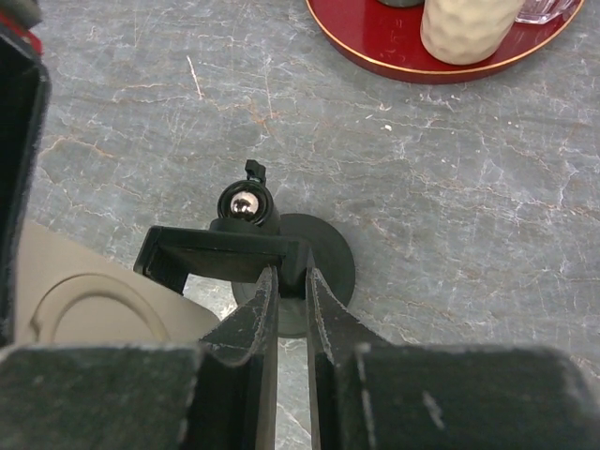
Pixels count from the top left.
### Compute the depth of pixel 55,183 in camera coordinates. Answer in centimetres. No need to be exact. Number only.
40

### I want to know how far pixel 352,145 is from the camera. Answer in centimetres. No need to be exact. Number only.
37

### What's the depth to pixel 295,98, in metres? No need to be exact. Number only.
0.40

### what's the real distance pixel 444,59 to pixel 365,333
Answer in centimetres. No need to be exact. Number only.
37

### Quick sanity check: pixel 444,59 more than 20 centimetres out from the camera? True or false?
true

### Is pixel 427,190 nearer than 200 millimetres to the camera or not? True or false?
false

